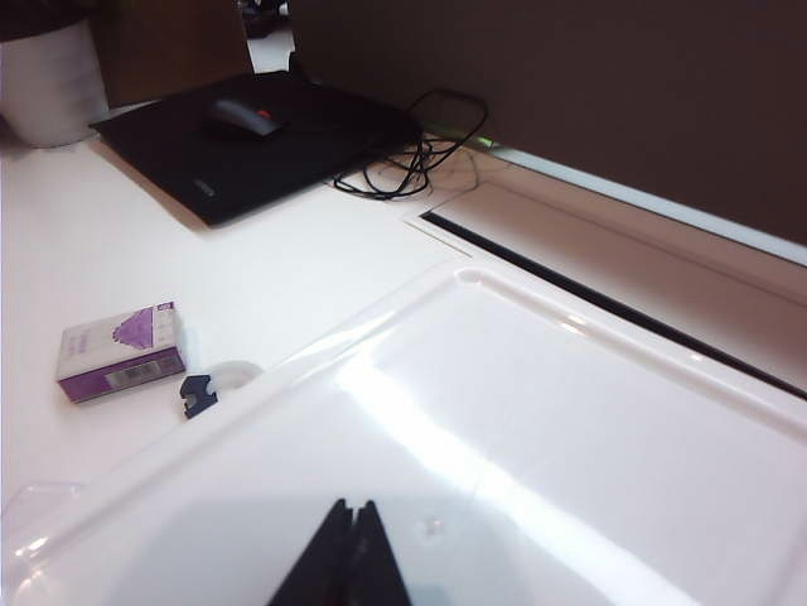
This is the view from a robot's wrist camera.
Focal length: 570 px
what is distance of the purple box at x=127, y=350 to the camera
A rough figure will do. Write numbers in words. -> Thirty-seven centimetres
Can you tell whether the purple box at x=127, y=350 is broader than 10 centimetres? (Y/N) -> N
